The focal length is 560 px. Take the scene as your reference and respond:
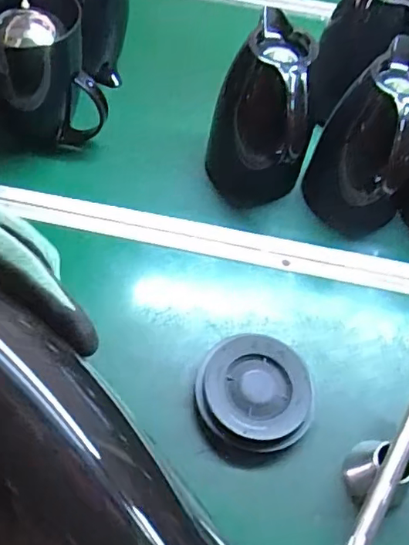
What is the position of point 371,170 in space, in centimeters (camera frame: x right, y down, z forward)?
(19.1, -11.6, 65.2)

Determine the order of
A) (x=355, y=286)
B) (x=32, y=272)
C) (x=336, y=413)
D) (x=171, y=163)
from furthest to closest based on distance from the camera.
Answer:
(x=171, y=163) > (x=355, y=286) > (x=336, y=413) > (x=32, y=272)

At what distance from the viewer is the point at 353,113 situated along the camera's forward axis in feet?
2.144

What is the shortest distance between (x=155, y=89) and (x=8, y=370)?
68.4 centimetres

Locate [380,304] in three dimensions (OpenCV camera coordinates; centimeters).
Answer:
(20.6, 3.7, 67.3)

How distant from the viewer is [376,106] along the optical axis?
622 millimetres

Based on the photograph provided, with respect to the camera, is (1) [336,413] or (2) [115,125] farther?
(2) [115,125]

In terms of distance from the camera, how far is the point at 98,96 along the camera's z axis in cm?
70.8

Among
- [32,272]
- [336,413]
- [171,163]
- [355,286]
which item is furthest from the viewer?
[171,163]

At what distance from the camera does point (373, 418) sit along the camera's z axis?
60.8cm

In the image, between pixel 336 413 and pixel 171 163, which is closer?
pixel 336 413

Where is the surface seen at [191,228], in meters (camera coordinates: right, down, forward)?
(-0.016, -0.055, 0.703)

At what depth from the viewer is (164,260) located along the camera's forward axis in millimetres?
690

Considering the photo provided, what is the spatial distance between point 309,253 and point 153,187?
224 millimetres

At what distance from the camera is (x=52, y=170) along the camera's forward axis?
750 millimetres

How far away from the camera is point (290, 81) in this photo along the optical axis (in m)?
0.602

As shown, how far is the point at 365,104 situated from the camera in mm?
633

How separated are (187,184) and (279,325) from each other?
0.768 feet

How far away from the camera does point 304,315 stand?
0.659 metres

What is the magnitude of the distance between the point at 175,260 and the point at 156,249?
28mm

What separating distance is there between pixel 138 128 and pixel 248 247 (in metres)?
0.247

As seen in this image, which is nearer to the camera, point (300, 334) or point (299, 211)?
point (300, 334)

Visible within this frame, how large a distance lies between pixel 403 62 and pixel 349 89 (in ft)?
0.205
